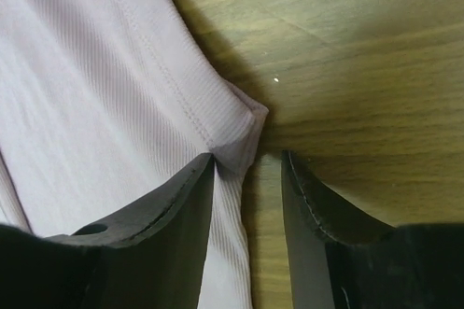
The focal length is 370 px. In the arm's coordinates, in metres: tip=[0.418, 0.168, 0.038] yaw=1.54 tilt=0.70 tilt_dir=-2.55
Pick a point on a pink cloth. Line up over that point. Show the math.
Pink cloth: at (91, 93)
Spot straight below the gripper: (251, 156)
Offset right in the image ~ -0.090 m
Offset up in the image ~ 0.017 m
Image right, in the arm's axes = (cos(yaw), sin(yaw)) = (cos(1.54), sin(1.54)) = (0.031, 1.000)
Image up, in the arm's axes = (-sin(yaw), cos(yaw)) = (-1.000, 0.031)
Move = offset right * image right + offset up * image up = -0.090 * (0.031, 1.000) + 0.017 * (-1.000, 0.031) = (-0.020, -0.089) m
Target = tip + move = (0.418, 0.168) + (-0.020, -0.089) = (0.398, 0.079) m
Distance to move = sqrt((-0.020)**2 + (-0.089)**2) = 0.091 m
Already lined up (within 0.02 m)? 0.091 >= 0.02, so no
